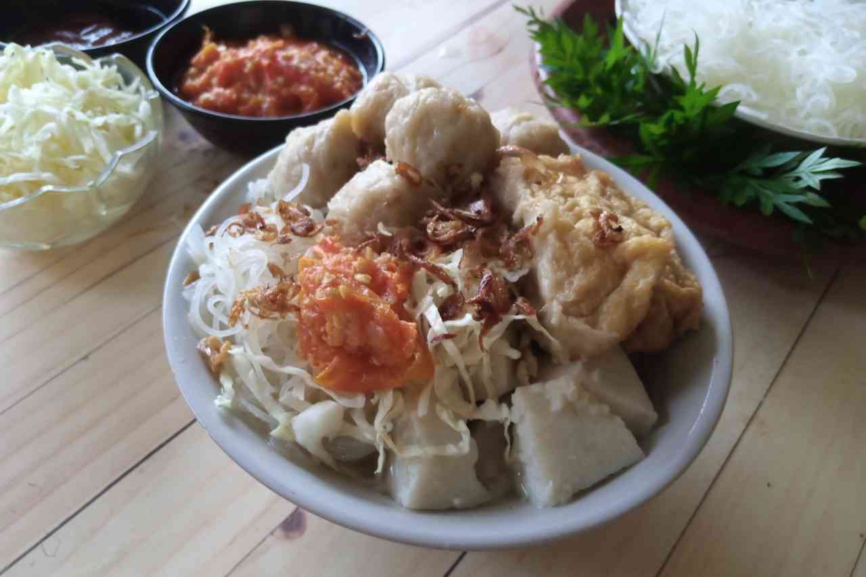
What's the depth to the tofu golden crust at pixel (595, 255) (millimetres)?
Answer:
297 millimeters
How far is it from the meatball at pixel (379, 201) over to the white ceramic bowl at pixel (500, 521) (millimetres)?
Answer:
114 millimeters
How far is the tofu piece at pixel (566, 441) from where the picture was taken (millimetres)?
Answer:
285 millimeters
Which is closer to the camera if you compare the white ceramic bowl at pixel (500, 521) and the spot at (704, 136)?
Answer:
The white ceramic bowl at pixel (500, 521)
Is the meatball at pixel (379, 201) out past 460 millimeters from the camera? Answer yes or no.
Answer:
No
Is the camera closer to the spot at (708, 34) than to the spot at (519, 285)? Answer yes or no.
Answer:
No
